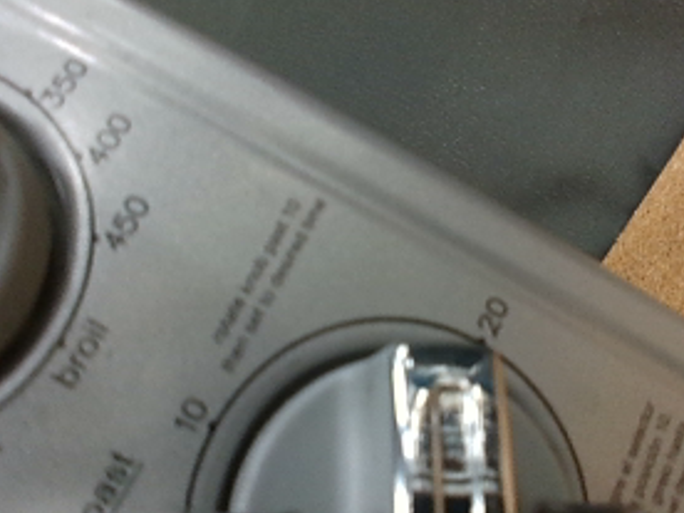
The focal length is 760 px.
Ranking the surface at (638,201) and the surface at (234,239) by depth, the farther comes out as the surface at (638,201).
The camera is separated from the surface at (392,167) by 8.8 centimeters.
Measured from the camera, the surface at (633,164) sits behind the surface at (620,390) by 26.6 centimeters.
